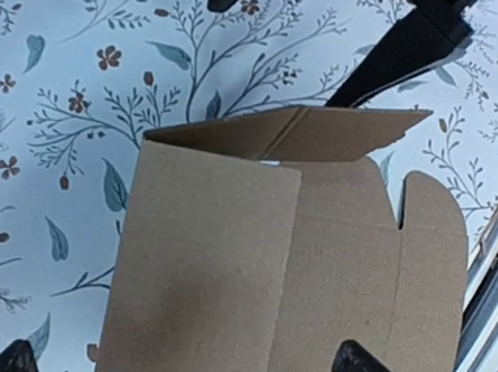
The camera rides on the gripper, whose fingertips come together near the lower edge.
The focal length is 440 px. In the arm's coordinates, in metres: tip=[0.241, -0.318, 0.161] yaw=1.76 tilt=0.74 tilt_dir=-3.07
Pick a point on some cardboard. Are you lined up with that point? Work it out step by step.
Cardboard: pixel (256, 264)
Spot straight below the gripper: (169, 338)
Offset right in the image: about 0.029 m
Offset up in the image: about 0.025 m
Image right, in the arm's axes = (cos(yaw), sin(yaw)) = (cos(1.76), sin(1.76)) = (-0.188, 0.982)
Image up, in the arm's axes = (-sin(yaw), cos(yaw)) = (-0.982, -0.188)
Move = offset right * image right + offset up * image up = 0.029 * (-0.188, 0.982) + 0.025 * (-0.982, -0.188) = (-0.030, 0.024) m
Goal = tip + move = (0.241, -0.318) + (-0.030, 0.024) = (0.211, -0.294) m
Distance to move = sqrt((-0.030)^2 + 0.024^2) = 0.038 m
Lined up (within 0.02 m)? 0.038 >= 0.02, so no
